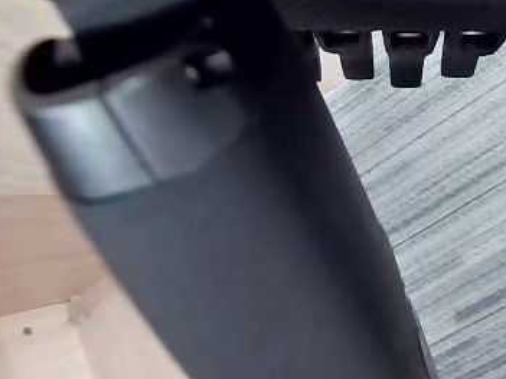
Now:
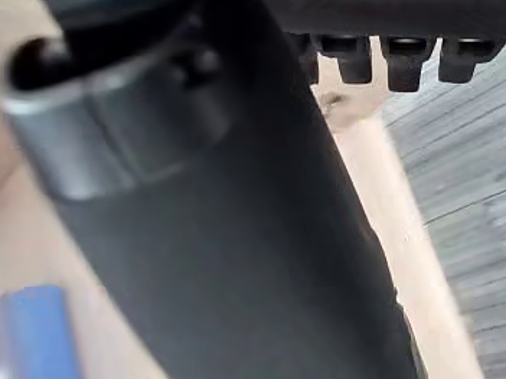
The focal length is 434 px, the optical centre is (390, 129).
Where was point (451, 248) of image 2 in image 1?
hidden
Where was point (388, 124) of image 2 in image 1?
hidden
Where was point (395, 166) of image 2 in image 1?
hidden
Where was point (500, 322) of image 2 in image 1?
out of view
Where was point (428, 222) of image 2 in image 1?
hidden
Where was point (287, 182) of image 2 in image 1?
on the gripper
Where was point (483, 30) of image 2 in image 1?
on the gripper
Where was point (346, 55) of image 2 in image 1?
on the gripper
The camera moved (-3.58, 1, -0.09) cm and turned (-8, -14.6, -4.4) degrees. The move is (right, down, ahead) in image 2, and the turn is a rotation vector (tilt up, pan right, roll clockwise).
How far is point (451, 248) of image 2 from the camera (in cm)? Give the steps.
Same point in image 1: hidden, so can't triangulate
Depth ≈ 69.2 cm
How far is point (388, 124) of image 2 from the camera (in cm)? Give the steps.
Same point in image 1: hidden, so can't triangulate
Depth ≈ 76.1 cm
